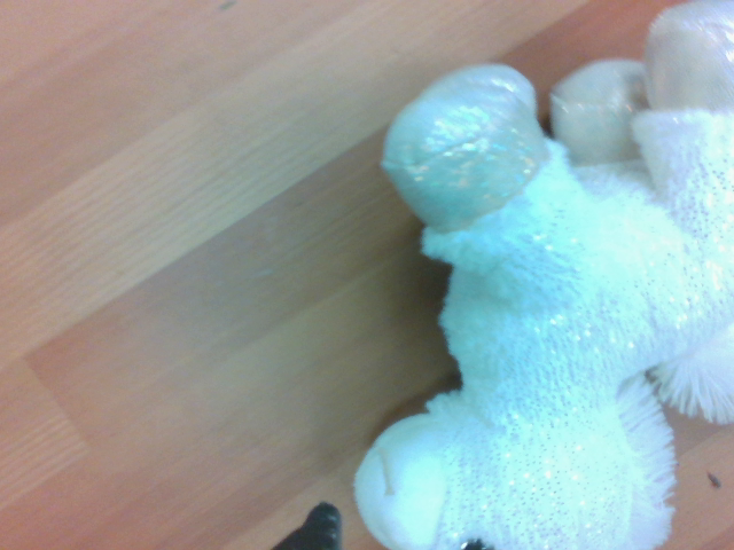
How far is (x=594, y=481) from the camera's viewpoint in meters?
0.196

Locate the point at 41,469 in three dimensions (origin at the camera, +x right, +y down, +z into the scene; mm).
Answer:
(-113, 69, 242)

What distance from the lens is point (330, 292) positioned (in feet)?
0.810

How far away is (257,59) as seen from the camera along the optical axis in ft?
0.793

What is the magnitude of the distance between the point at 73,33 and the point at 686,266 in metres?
0.206

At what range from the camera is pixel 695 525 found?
10.06 inches

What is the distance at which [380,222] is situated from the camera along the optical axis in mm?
247

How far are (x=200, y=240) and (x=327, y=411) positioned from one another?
0.076 meters

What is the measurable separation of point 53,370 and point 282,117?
11.8cm

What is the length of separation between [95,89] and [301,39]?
0.072m

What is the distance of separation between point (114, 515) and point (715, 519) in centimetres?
21.6

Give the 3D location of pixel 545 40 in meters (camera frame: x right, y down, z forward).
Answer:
(0.062, -0.081, 0.247)

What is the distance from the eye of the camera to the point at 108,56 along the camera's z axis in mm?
238

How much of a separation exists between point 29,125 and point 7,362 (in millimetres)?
81

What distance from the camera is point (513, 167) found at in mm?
181

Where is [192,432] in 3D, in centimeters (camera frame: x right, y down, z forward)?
(-6.2, 5.8, 24.5)

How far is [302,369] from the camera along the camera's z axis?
247 millimetres

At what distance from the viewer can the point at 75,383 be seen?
242 mm
